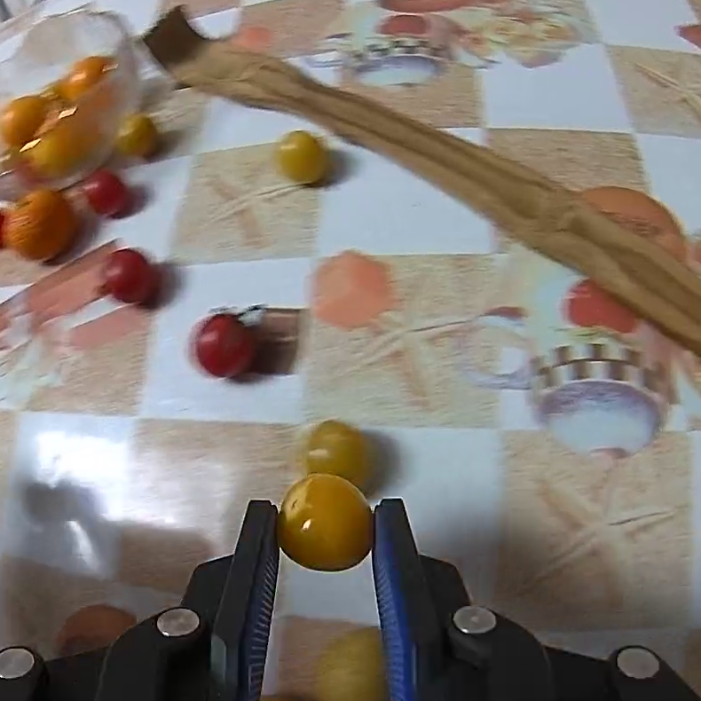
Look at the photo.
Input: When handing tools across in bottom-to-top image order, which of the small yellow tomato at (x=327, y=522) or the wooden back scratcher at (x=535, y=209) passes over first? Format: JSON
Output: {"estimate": "the small yellow tomato"}
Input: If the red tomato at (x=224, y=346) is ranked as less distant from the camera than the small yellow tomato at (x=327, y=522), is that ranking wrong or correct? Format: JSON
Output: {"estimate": "wrong"}
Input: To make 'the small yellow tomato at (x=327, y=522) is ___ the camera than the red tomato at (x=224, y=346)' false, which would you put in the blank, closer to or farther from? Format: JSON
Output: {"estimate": "farther from"}
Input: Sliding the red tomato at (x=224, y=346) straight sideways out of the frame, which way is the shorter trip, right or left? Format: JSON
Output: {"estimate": "left"}
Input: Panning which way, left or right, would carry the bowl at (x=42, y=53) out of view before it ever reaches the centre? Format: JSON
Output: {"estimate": "right"}
